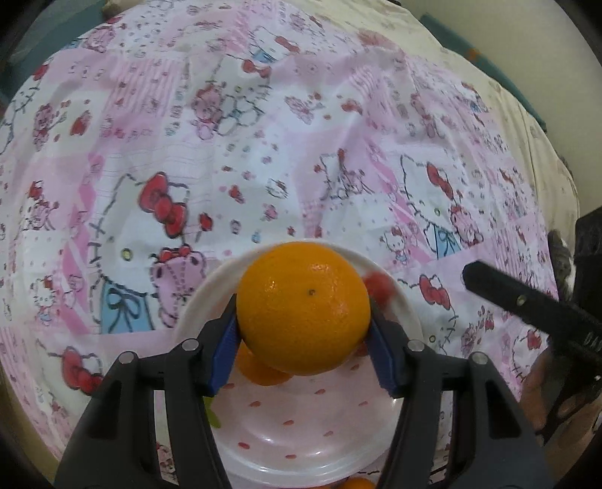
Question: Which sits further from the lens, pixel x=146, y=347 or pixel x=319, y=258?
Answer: Pixel x=146, y=347.

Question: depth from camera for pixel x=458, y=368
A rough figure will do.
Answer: Around 6 centimeters.

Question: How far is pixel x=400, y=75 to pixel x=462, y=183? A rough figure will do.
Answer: Around 21 centimeters.

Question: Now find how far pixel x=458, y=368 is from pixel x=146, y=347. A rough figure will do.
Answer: Around 18 centimeters.

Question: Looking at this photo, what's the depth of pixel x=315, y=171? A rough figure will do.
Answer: Around 20 centimeters.

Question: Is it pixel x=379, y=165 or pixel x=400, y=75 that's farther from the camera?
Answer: Pixel x=400, y=75.

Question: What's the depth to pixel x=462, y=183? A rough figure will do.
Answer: Around 28 centimeters.

